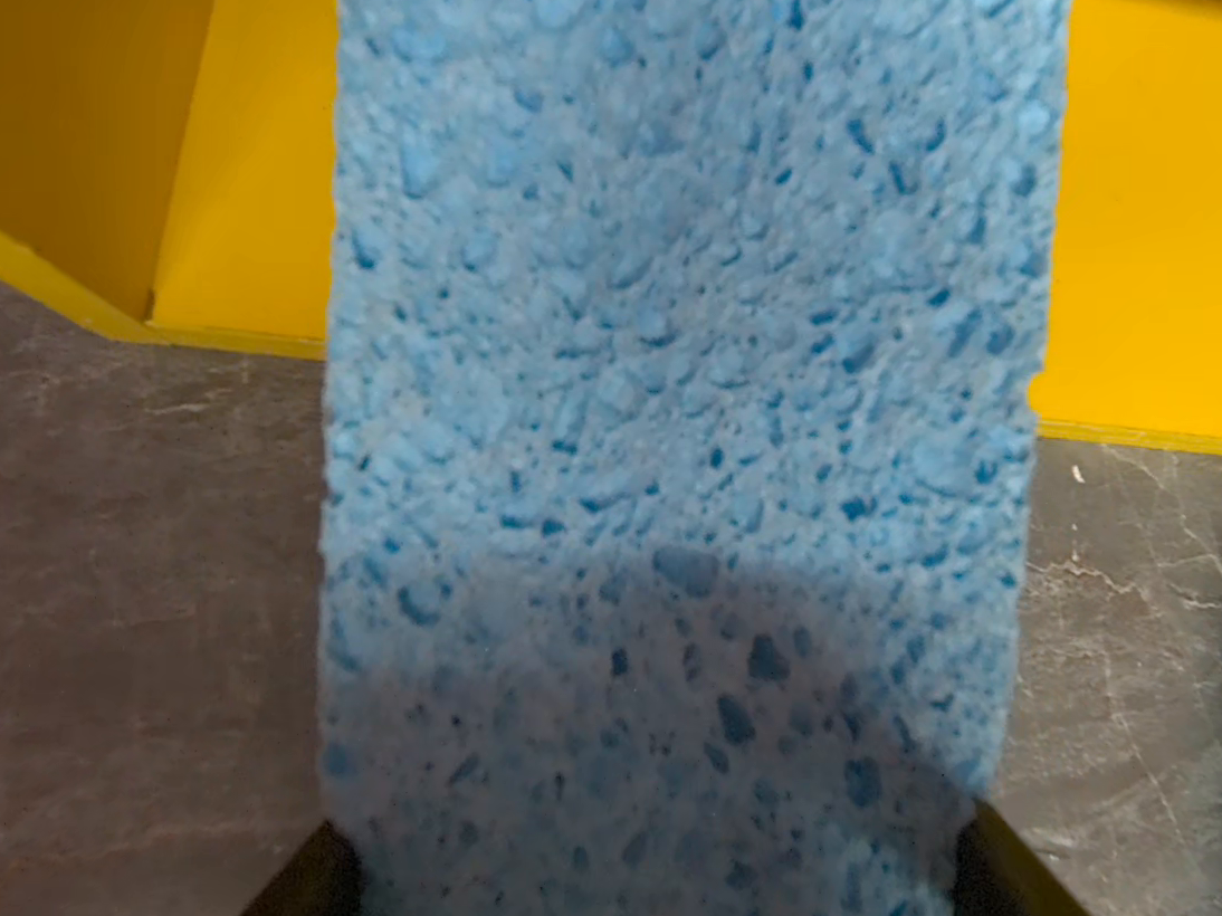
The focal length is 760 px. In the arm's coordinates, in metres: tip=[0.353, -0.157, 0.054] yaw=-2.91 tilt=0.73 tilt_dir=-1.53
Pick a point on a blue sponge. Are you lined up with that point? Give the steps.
Blue sponge: pixel (700, 68)
Where the gripper would land if lowered vertically: (613, 762)
Gap right in the picture ≈ -0.001 m
Gap up in the picture ≈ 0.072 m
Picture right, in the arm's axes = (cos(yaw), sin(yaw)) = (cos(-2.91), sin(-2.91)) = (-0.973, -0.230)
Picture up, in the arm's axes = (-sin(yaw), cos(yaw)) = (0.230, -0.973)
Move = gap right · picture right + gap up · picture up = -0.001 · (-0.973, -0.230) + 0.072 · (0.230, -0.973) = (0.018, -0.070) m
New position = tip + move = (0.353, -0.157) + (0.018, -0.070) = (0.371, -0.227) m
Length of the move = √(0.018² + (-0.070)²) = 0.072 m
Lined up (within 0.02 m)? 0.072 ≥ 0.02, so no
